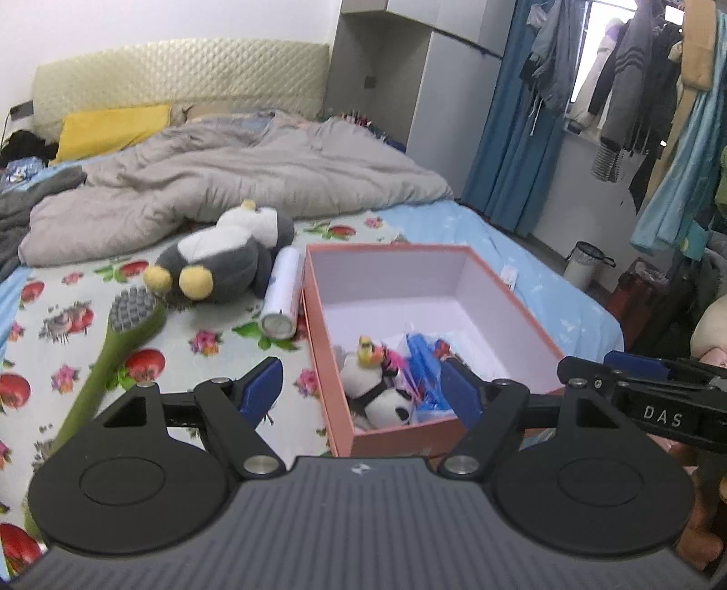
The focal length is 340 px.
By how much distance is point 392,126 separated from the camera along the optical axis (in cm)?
208.7

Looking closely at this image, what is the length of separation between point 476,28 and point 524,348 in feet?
7.121

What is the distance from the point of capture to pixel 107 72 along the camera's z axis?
1.143 metres

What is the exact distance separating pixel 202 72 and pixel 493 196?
219.3 cm

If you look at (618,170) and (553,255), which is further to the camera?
(553,255)

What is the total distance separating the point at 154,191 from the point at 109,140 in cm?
95.2

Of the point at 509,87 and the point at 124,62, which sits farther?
the point at 509,87

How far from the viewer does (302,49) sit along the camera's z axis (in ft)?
5.500

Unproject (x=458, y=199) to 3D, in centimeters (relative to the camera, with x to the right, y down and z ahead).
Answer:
(77.9, -70.3, 261.9)

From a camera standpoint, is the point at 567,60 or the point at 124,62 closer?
the point at 567,60

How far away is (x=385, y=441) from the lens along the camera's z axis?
0.292 m

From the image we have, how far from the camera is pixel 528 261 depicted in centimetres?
87.2

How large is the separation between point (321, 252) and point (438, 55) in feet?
6.058

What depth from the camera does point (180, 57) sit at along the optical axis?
134.4cm

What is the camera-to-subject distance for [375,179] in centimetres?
99.9

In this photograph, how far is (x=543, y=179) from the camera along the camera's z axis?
2.090 meters

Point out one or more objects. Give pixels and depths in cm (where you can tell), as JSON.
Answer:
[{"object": "blue plastic bag", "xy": [422, 363], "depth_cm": 41.8}, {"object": "green brush", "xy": [122, 336], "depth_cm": 41.3}, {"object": "pink open box", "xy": [324, 358]}, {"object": "grey duvet", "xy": [236, 181], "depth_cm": 75.0}, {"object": "small panda plush", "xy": [386, 402], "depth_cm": 38.0}, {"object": "white roll", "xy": [282, 298], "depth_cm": 51.9}]

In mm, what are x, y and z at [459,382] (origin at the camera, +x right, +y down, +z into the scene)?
(34, 34, 113)
